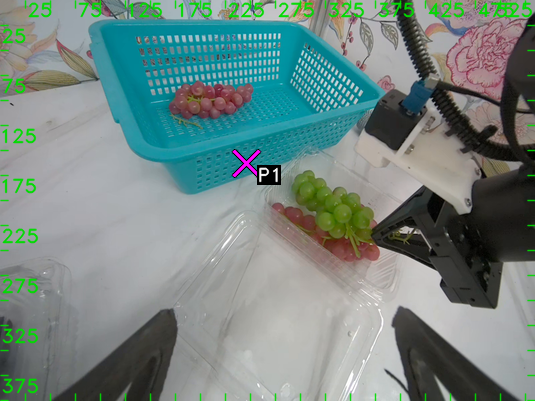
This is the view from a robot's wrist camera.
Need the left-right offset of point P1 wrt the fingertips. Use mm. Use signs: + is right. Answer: -51
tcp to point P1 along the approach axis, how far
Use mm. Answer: 214
